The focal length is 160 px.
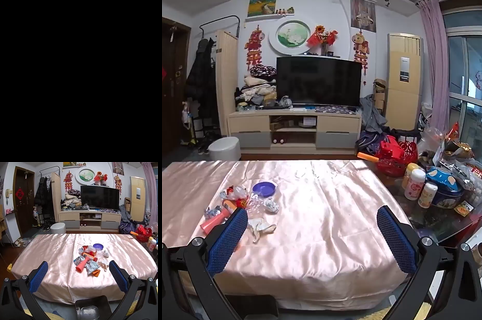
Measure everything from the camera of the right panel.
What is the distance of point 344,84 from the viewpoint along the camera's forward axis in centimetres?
187.4

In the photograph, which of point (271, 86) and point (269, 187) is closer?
point (269, 187)

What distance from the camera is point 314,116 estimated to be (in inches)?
65.15

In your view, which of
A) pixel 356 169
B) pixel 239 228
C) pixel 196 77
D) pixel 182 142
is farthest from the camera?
pixel 182 142

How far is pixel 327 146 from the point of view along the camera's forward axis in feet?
5.813

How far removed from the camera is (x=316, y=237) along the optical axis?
35.0 centimetres

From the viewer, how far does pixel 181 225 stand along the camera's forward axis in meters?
0.290

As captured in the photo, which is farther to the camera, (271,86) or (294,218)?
(271,86)

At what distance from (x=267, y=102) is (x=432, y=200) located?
1.857 metres

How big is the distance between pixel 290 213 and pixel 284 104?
1614 mm

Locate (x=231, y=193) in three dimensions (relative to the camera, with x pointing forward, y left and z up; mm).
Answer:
(410, 268, -98)

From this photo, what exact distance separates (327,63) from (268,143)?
123.0 cm

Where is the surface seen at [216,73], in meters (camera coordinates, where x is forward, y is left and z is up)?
(1.198, 1.069, 0.918)

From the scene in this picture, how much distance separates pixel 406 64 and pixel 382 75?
20.14 inches

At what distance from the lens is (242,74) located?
5.639 ft

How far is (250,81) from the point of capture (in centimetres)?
162.4

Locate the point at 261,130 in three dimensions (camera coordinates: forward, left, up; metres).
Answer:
(1.612, 0.652, 0.323)

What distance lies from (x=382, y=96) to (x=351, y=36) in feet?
3.247

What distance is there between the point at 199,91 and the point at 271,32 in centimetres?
124.5

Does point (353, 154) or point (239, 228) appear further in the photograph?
point (353, 154)

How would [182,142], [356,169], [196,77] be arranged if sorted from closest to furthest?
[356,169] < [196,77] < [182,142]

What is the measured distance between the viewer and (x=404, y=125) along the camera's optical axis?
1.790 m

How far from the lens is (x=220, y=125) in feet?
4.832
